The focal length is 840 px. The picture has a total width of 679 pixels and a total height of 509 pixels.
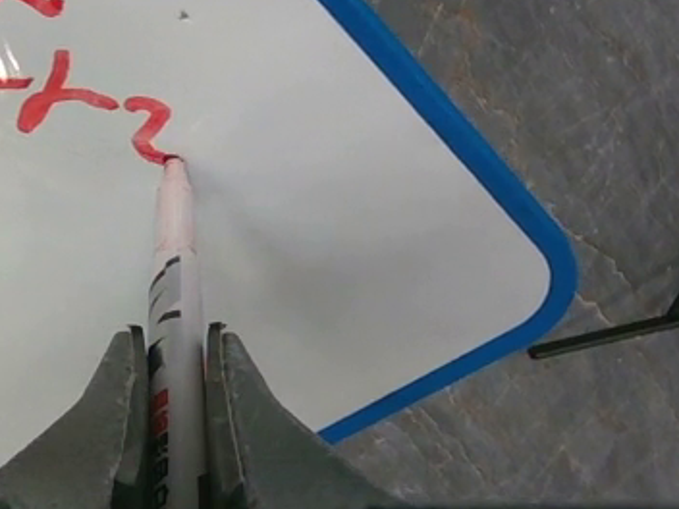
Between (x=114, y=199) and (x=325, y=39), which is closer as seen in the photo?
(x=325, y=39)

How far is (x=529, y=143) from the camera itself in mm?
388

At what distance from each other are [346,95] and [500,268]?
53 millimetres

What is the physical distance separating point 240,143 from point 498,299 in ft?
0.224

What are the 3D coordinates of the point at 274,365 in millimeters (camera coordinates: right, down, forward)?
(-17, 28, 210)

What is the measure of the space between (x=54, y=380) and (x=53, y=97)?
8.7 cm

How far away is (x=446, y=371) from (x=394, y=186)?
0.053m

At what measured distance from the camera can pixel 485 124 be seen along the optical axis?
0.375 m

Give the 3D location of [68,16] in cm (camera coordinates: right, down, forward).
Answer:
(-5.4, -4.7, 15.8)

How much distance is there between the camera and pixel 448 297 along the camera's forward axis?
19.5 cm

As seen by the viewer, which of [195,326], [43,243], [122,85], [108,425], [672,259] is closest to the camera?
[108,425]

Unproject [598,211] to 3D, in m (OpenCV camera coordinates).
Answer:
(0.117, -0.020, 0.412)

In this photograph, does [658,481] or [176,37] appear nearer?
[176,37]

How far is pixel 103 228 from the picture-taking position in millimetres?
188

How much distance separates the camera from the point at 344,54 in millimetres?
163

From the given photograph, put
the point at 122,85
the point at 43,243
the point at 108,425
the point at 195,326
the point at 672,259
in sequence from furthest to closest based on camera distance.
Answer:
the point at 672,259 → the point at 43,243 → the point at 122,85 → the point at 195,326 → the point at 108,425

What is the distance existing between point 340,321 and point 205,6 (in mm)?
81

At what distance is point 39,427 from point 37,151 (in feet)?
0.308

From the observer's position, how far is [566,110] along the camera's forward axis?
1.300 ft

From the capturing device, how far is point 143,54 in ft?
0.534

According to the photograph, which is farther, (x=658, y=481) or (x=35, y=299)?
(x=658, y=481)

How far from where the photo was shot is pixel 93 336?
209 millimetres

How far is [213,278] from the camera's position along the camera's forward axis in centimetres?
19.5
